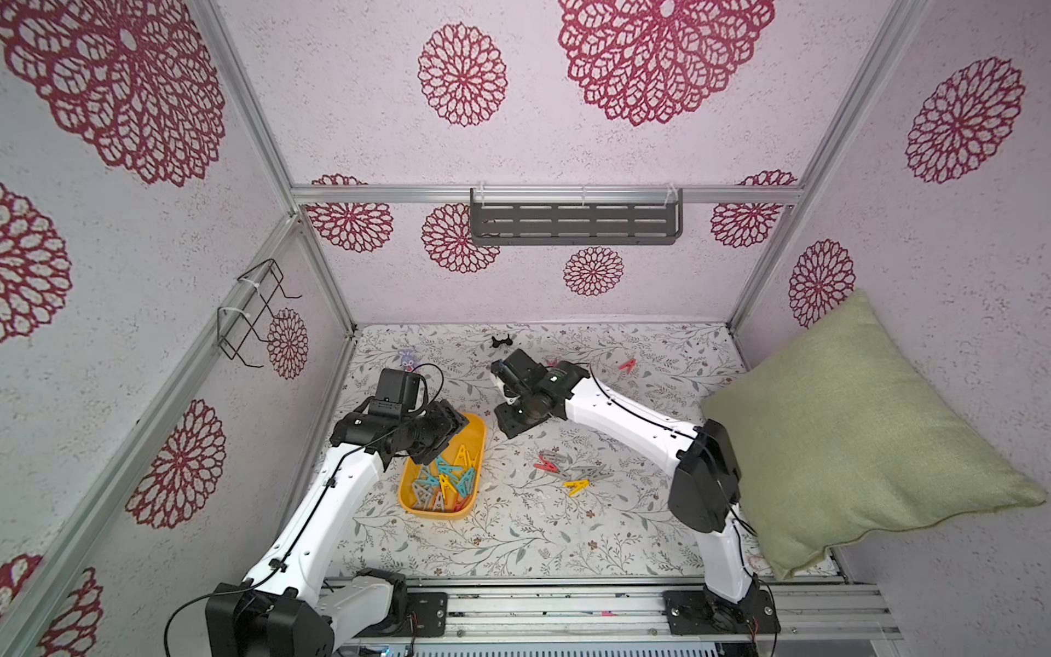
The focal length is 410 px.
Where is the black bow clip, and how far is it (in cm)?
(508, 341), 119.9 cm
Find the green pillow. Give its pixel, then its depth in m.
(838, 429), 0.706 m
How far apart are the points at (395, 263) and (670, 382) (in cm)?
81.9
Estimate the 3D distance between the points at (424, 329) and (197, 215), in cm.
61.2
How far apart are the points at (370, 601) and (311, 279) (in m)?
0.832
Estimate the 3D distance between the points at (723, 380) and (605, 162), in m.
0.644
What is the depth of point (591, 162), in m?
0.919
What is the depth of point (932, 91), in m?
0.674
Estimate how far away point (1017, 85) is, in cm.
56.4
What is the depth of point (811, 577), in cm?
80.8
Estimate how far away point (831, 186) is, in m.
0.908
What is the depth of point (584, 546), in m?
0.836
